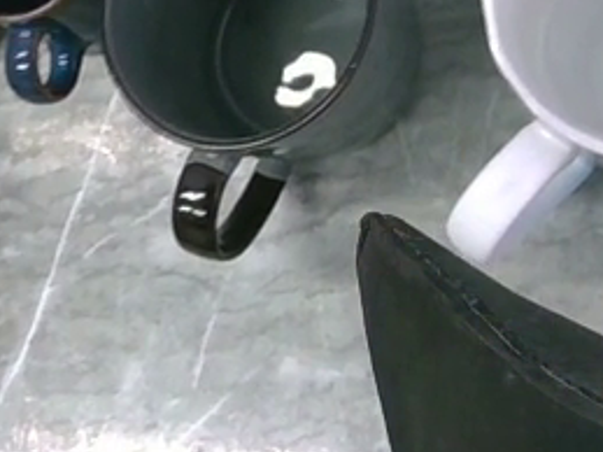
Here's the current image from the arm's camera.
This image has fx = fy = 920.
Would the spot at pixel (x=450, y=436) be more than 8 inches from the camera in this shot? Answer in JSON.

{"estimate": false}

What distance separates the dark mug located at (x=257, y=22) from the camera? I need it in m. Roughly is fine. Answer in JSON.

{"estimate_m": 0.35}

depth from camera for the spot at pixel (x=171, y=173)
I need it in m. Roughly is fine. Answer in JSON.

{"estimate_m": 0.37}

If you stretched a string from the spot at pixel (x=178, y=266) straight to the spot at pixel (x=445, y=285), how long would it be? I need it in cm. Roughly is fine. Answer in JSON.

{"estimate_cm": 26}

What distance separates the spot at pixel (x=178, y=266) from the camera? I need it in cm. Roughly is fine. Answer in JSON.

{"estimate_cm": 37}

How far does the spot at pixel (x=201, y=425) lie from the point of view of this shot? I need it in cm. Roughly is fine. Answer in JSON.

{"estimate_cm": 37}

